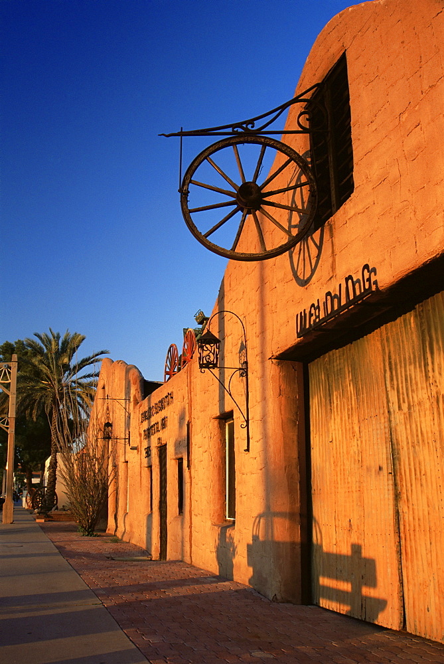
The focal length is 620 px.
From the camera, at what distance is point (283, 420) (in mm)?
7293

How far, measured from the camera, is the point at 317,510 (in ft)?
22.7

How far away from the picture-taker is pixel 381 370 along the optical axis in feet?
19.0

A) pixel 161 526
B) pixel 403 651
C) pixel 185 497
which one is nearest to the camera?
pixel 403 651

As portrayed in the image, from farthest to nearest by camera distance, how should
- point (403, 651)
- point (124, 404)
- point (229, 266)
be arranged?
1. point (124, 404)
2. point (229, 266)
3. point (403, 651)

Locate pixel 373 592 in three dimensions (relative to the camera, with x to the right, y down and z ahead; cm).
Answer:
(138, 237, 564)

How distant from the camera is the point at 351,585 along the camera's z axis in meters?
6.02

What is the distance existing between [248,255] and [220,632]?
3565 mm

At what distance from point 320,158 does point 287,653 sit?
498 centimetres

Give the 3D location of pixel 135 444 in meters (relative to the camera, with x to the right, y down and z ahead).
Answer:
(-2.61, 3.37, 18.61)

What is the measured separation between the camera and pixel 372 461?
5.87 meters

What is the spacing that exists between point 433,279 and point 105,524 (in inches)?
890

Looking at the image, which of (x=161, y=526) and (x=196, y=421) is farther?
(x=161, y=526)

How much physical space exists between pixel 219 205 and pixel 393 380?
2548 millimetres

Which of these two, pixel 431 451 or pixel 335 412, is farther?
pixel 335 412

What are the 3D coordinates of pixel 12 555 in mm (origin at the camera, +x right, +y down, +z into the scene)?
(-4216, 4503, 12508)

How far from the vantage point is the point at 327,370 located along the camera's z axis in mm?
6902

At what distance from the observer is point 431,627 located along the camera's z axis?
4844mm

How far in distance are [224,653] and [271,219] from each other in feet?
13.1

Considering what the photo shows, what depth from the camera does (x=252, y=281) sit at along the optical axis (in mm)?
8555

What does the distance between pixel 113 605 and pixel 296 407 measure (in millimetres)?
3013

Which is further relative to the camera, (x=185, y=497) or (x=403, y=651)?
(x=185, y=497)

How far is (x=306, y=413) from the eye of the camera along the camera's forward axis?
24.3ft
